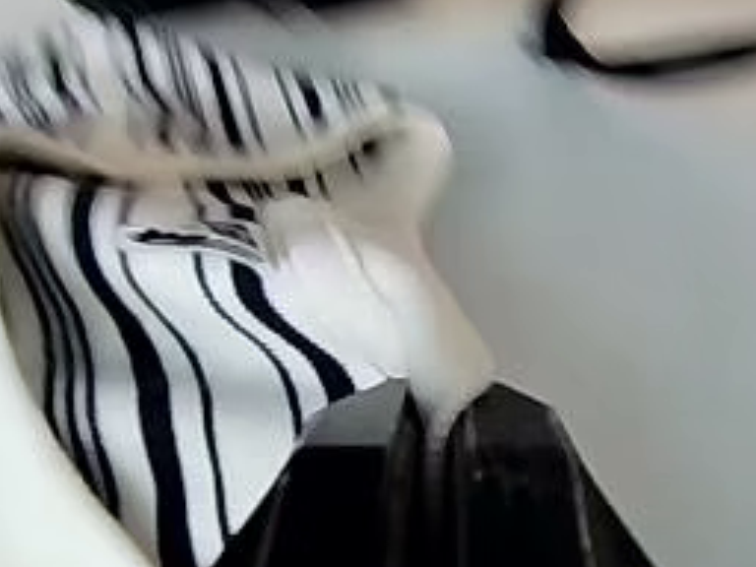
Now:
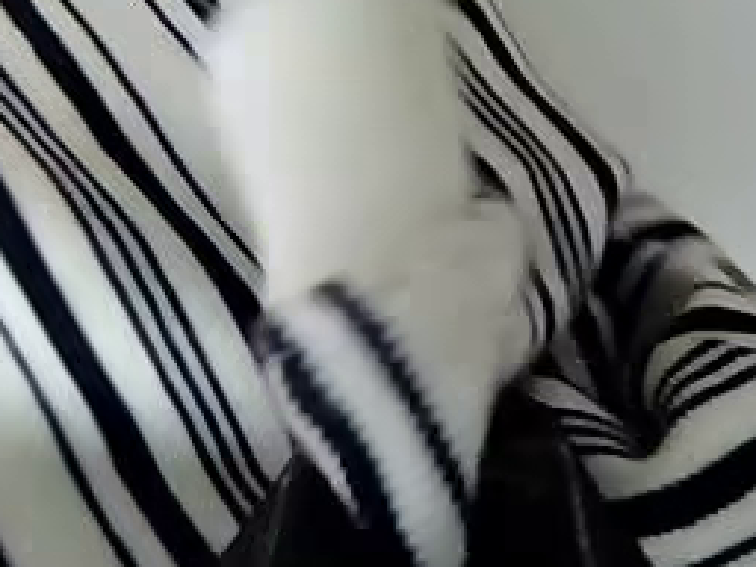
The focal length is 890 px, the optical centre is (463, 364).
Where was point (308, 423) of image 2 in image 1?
moved
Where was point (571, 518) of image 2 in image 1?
on the gripper
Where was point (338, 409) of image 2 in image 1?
moved
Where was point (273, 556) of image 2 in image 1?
on the gripper
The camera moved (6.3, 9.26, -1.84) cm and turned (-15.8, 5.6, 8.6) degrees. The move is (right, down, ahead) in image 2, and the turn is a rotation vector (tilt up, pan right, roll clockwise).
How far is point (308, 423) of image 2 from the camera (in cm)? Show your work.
Match in image 1: it moved, so can't triangulate
Depth ≈ 7.1 cm
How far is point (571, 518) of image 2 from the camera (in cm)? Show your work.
Match in image 1: it moves with the camera, so can't triangulate
Depth ≈ 6.6 cm
